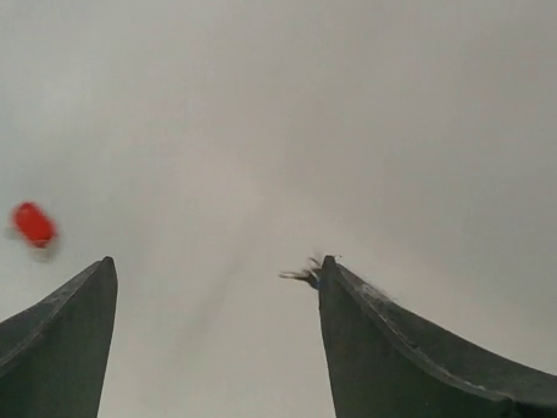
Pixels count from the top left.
Query: Can you tell me which is farther away, pixel (371, 243) or pixel (45, 111)?
Result: Pixel (45, 111).
Query: Would you say pixel (513, 336) is behind pixel (5, 239), depth-wise, from the camera's view? Write 1 for yes and 0 for no.
Result: 0
Query: depth from camera for pixel (105, 24)
(in cm) No need to be exact.
Result: 46 cm.
Query: closer one? pixel (202, 16) / pixel (552, 343)
Result: Pixel (552, 343).
